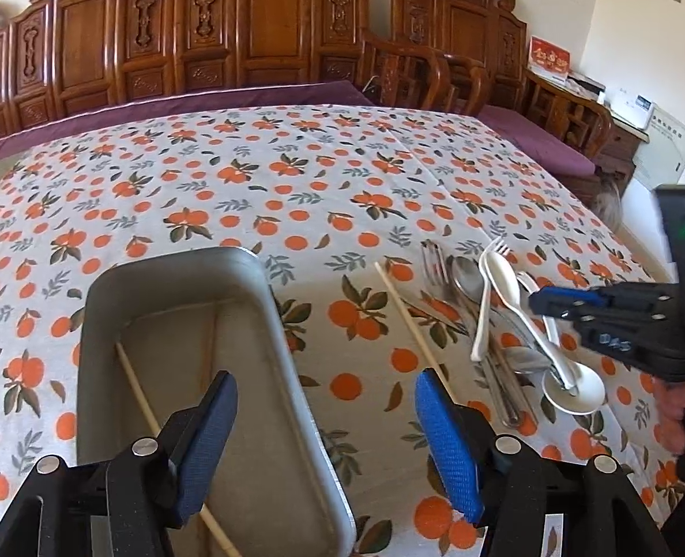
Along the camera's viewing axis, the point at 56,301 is 9.4 in out.
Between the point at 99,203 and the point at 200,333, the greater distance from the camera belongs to the point at 99,203.
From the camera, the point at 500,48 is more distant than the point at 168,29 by 13.9 in.
